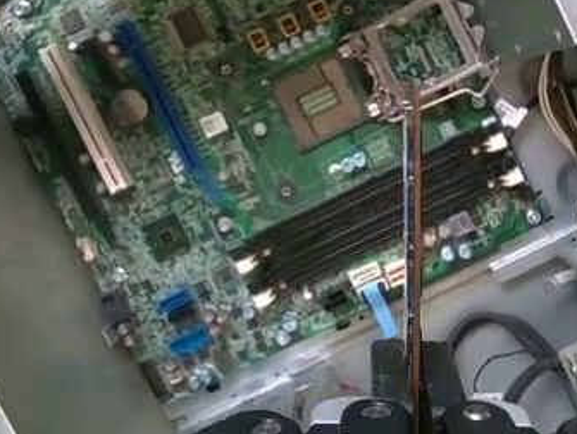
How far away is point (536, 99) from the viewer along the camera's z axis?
0.364m

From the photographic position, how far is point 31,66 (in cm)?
38.6

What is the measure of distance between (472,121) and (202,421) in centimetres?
23.3

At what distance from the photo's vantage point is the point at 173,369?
401mm

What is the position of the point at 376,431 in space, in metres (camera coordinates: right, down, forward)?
(0.014, 0.034, 0.111)

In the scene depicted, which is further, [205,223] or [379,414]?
[205,223]

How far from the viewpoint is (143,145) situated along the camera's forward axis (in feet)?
1.273

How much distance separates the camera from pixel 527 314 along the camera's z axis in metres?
0.396

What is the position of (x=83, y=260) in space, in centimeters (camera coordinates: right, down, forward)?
(-11.4, 2.4, 40.1)

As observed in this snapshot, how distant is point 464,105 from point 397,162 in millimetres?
49

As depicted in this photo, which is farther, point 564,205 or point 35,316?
point 564,205

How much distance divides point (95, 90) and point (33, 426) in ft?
0.576

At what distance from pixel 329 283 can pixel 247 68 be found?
0.129m

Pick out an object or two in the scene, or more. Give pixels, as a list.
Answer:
- ram (410,221)

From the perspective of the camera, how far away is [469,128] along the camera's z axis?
365 mm

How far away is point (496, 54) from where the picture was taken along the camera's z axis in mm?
334

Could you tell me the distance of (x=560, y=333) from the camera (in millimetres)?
394
